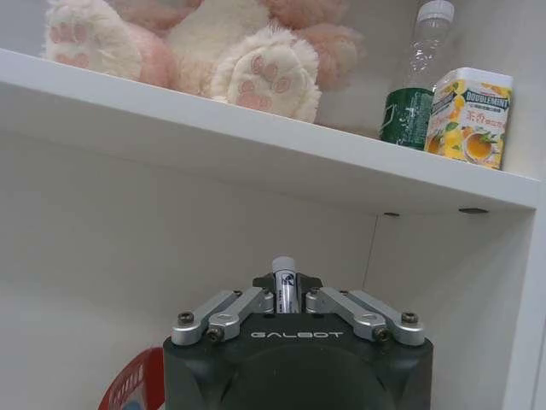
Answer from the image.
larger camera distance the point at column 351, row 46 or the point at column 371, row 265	the point at column 371, row 265
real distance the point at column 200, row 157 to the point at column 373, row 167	15cm
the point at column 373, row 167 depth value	19cm
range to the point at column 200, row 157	28cm
